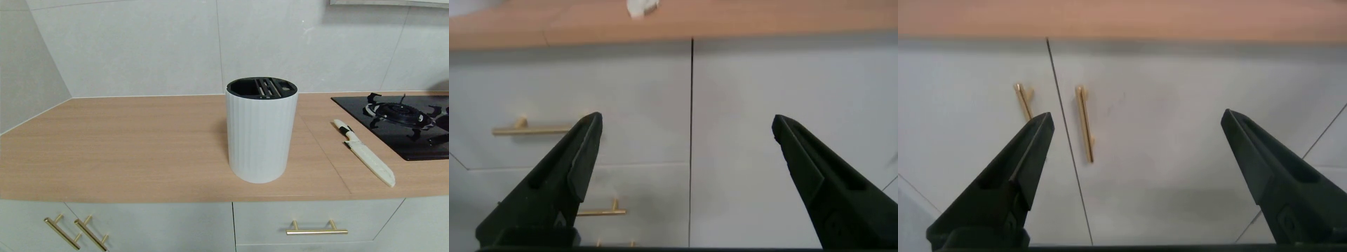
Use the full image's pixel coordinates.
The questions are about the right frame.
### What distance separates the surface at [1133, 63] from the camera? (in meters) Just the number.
0.264

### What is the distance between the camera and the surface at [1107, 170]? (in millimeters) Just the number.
419

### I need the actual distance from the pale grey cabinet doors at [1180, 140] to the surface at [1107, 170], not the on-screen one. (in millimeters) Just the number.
148

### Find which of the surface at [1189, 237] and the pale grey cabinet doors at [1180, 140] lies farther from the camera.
surface at [1189, 237]

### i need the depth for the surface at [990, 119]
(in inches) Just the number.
13.4

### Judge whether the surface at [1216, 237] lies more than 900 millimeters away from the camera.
no

